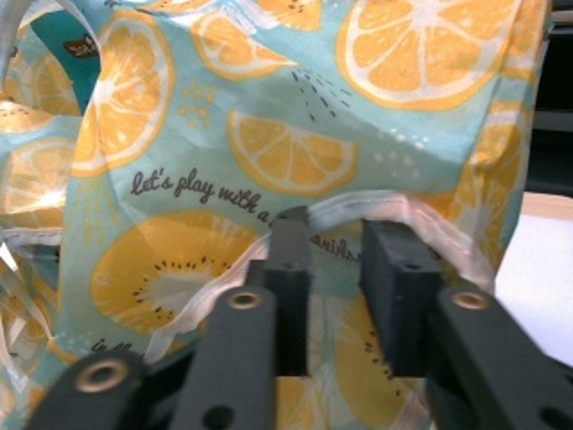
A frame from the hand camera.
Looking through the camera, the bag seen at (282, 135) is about 0.106 m away.
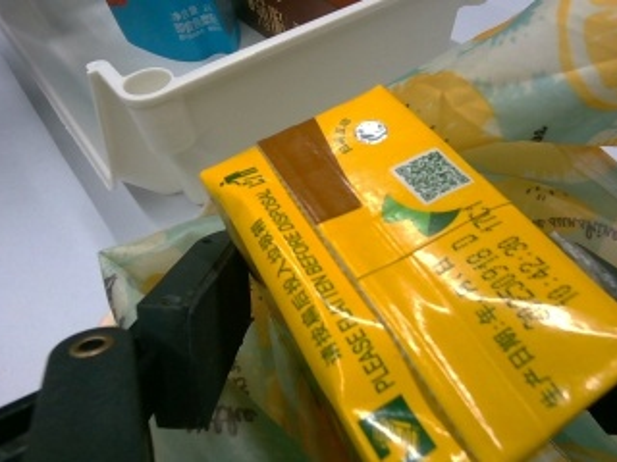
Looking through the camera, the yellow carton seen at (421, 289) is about 0.063 m away.
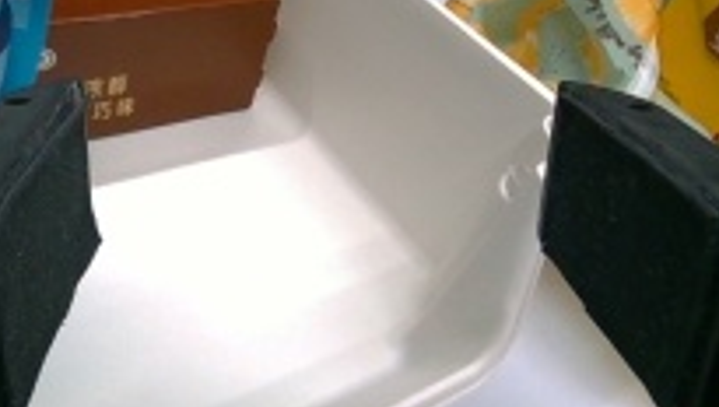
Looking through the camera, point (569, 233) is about 0.104 m away.
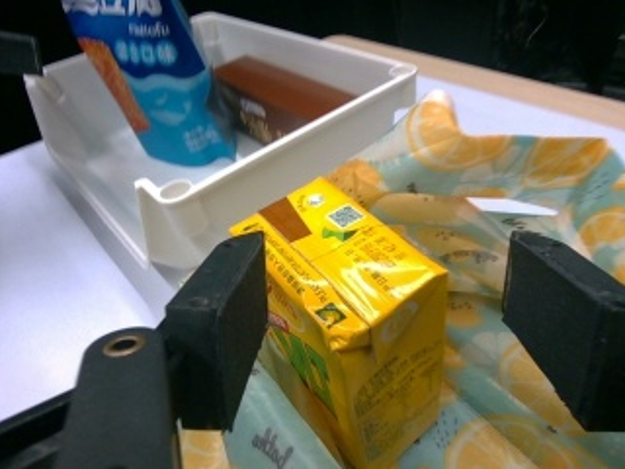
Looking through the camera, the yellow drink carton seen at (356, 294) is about 0.114 m away.
